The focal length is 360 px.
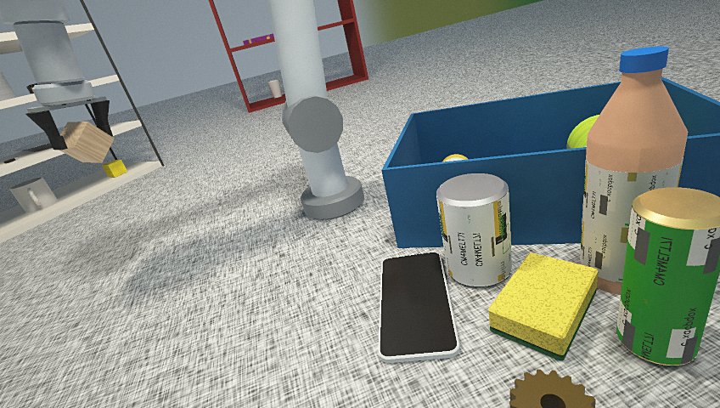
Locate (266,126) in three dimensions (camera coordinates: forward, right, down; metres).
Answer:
(1.494, -0.387, -0.320)

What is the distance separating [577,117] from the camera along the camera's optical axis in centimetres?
59.8

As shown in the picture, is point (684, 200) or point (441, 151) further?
point (441, 151)

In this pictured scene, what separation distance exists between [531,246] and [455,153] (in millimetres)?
279

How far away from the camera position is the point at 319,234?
0.594m

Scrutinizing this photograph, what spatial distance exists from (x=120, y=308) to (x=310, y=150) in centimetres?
36.4

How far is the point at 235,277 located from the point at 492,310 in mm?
366

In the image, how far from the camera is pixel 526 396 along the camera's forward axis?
266 mm

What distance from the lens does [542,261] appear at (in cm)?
37.7

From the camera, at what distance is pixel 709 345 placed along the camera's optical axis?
0.957ft

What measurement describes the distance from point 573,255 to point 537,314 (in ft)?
0.458

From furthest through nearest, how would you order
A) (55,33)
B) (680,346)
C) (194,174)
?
(194,174) > (55,33) > (680,346)

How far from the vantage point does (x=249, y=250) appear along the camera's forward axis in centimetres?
59.8

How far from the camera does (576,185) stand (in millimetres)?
403

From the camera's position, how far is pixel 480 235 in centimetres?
37.1

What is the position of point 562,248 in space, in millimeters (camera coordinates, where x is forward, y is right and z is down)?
(433, 242, 53)

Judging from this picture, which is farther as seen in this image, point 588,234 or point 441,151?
point 441,151
